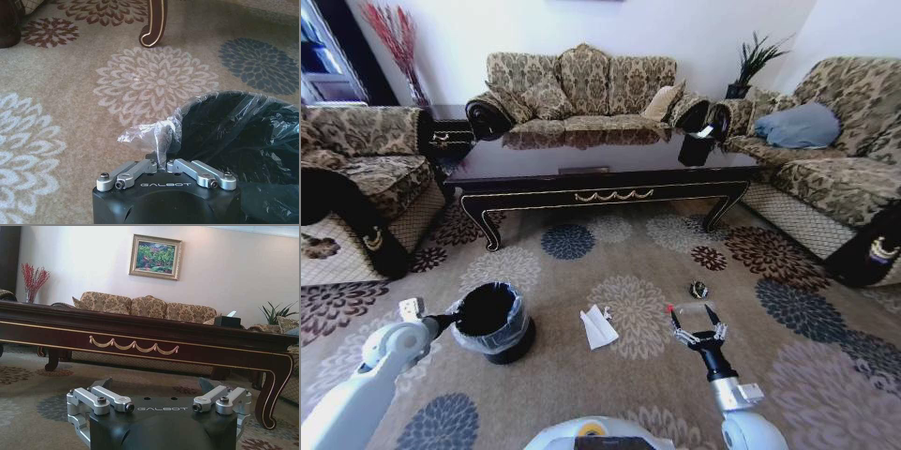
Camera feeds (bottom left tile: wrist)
Width-wise, the framed painting located at [155, 257] comes in at 80 centimetres.
Of the two, the sofa located at [140, 308] and the black box located at [227, 321], the farther is the sofa.
